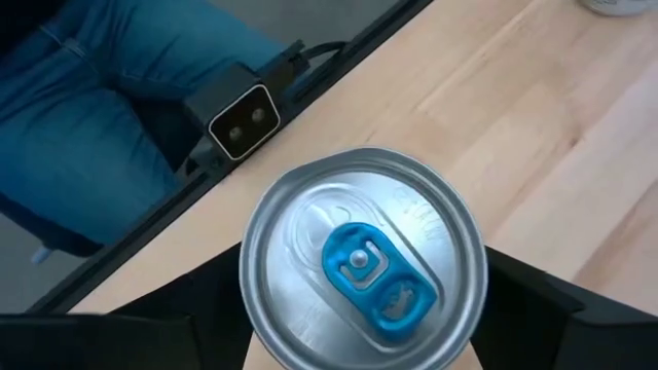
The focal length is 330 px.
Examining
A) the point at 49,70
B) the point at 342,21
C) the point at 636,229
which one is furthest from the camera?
the point at 342,21

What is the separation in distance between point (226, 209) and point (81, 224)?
1.197ft

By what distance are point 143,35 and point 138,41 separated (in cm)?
1.2

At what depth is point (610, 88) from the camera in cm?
22.7

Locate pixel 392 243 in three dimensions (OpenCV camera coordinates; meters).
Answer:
(0.014, 0.012, 0.072)

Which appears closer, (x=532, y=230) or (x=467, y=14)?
(x=532, y=230)

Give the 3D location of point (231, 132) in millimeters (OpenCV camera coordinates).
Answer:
(-57, -34, 200)

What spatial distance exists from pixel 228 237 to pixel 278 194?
0.495ft

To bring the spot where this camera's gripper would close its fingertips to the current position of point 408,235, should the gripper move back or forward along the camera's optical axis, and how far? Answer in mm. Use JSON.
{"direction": "back", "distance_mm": 35}

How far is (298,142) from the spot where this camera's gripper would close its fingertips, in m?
0.139

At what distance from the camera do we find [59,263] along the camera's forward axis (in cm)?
85.9

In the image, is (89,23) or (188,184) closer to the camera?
(188,184)

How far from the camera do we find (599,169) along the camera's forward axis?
20.8cm

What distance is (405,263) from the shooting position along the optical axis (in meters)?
0.069

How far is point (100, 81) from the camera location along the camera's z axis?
0.485 meters

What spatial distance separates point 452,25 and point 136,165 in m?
0.428

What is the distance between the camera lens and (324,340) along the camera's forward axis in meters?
0.070

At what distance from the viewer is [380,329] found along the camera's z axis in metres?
0.068

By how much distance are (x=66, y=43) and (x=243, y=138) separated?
1.389 feet

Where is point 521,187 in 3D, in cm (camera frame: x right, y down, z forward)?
(12.2, 0.0, 20.9)

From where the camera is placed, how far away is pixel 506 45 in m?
0.247

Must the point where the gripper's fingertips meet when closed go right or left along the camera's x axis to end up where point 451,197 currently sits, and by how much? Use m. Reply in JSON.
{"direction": "right", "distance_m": 0.018}

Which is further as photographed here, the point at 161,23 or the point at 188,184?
the point at 161,23

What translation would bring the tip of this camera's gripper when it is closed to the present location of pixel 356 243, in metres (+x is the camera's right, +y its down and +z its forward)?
(-0.004, -0.006, -0.036)

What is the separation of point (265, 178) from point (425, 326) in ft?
0.572

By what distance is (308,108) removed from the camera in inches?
9.62

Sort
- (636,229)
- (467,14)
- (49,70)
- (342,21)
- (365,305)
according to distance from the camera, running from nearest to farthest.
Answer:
1. (365,305)
2. (636,229)
3. (467,14)
4. (49,70)
5. (342,21)
